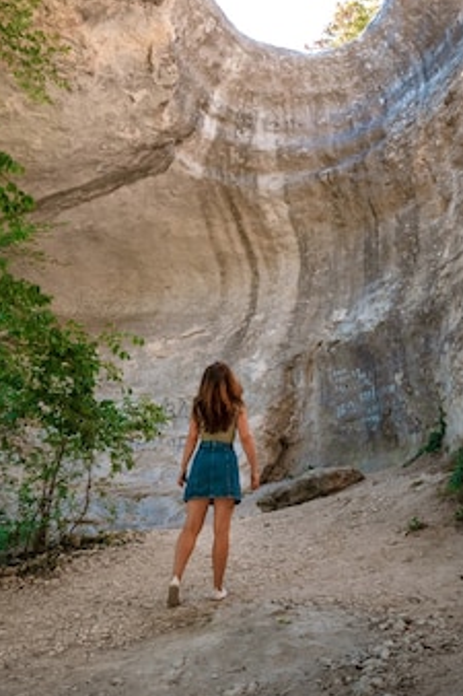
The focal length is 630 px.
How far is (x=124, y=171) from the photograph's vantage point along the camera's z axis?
472 inches

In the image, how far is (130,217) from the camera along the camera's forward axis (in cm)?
1254

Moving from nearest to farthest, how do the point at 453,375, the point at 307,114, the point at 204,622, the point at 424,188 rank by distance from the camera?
the point at 204,622
the point at 453,375
the point at 424,188
the point at 307,114

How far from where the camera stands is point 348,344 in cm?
1097

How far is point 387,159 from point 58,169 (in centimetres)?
618

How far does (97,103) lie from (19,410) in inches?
294

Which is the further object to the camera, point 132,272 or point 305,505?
point 132,272

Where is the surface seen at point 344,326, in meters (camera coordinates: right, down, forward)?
(2.01, -0.42, 11.25)

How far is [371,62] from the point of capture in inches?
483

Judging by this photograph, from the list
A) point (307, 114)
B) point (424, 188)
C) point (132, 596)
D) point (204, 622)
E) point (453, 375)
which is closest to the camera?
point (204, 622)

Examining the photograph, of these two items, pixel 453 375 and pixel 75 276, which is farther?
pixel 75 276

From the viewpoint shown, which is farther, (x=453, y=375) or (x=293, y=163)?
(x=293, y=163)

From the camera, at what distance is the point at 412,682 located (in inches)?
113

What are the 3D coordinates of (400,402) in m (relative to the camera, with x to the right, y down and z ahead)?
(2.59, 0.79, 9.84)

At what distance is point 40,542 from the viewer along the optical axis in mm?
6200

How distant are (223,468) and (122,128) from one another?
877 cm

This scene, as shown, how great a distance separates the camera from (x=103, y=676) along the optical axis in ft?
10.6

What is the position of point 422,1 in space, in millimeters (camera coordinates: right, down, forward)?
(3554, -6441, 11018)

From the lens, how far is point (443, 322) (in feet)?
29.6

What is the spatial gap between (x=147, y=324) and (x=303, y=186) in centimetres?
425

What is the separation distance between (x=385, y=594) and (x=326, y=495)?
4.16m

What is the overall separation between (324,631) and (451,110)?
8701mm

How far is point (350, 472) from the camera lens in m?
8.71
